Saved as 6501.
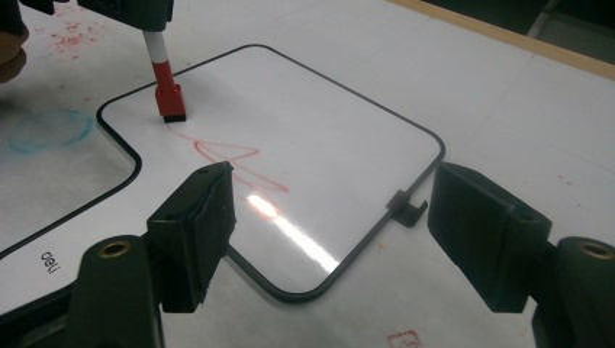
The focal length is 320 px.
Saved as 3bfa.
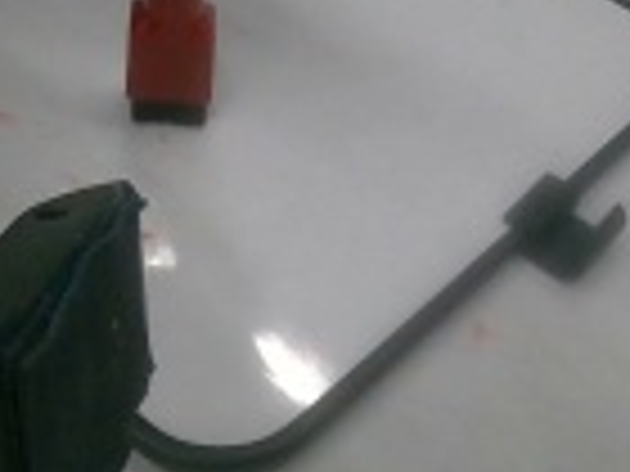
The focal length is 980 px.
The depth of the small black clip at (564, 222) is 18.9 centimeters.
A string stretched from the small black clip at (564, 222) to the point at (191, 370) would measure 7.8 centimeters.
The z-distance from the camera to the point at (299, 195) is 19.0 centimeters.
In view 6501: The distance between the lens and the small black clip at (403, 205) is 18.2 centimeters.
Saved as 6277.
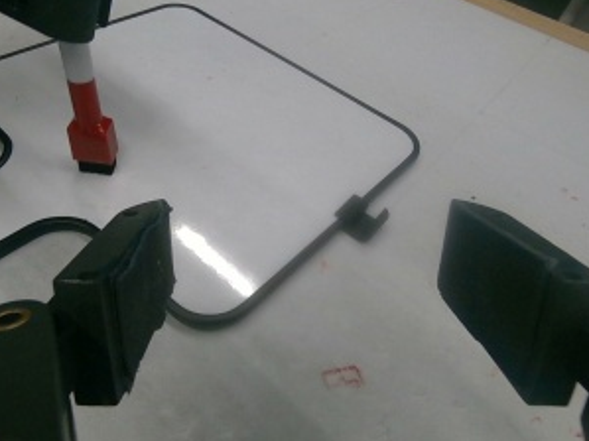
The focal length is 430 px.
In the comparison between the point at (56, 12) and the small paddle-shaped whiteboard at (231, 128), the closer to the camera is the point at (56, 12).
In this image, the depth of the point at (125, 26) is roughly 26.7 centimeters.
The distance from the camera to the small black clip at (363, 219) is 19.1 centimeters.
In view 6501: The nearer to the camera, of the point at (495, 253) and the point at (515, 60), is the point at (495, 253).
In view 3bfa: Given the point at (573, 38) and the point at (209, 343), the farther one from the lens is the point at (573, 38).
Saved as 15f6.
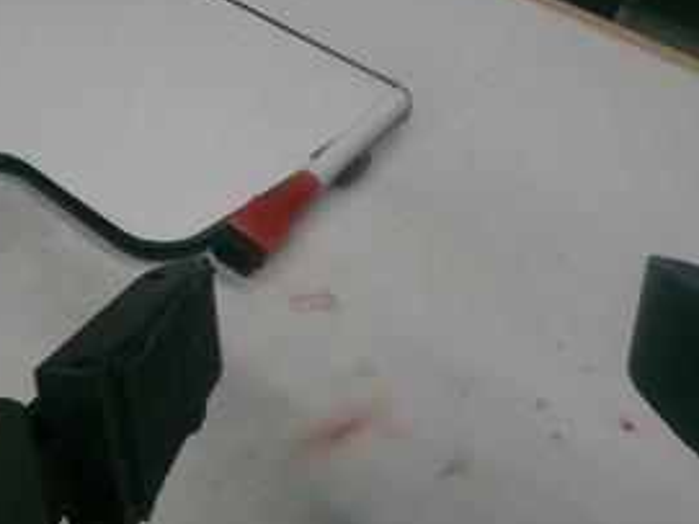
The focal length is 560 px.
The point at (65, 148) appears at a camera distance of 20.3 centimeters.
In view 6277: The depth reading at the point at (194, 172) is 19.4 centimeters.
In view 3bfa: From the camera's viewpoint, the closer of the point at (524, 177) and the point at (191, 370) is the point at (191, 370).
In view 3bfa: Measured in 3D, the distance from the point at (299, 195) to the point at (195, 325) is 3.5 centimeters.
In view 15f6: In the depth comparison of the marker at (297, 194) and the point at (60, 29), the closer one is the marker at (297, 194).
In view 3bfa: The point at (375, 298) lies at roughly 17.6 centimeters from the camera.
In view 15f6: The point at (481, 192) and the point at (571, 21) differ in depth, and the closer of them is the point at (481, 192).
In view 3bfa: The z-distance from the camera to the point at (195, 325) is 17.0 centimeters.
